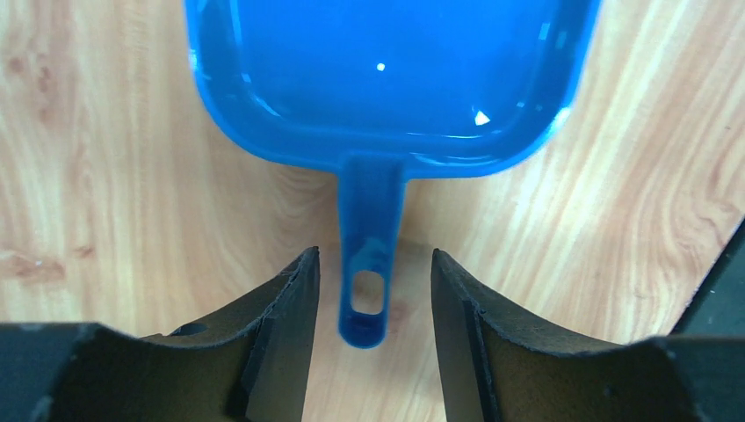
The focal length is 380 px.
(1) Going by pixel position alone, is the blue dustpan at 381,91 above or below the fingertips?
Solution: above
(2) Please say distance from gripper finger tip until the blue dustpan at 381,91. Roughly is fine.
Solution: ~6 centimeters
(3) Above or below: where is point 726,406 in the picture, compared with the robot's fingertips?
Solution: below
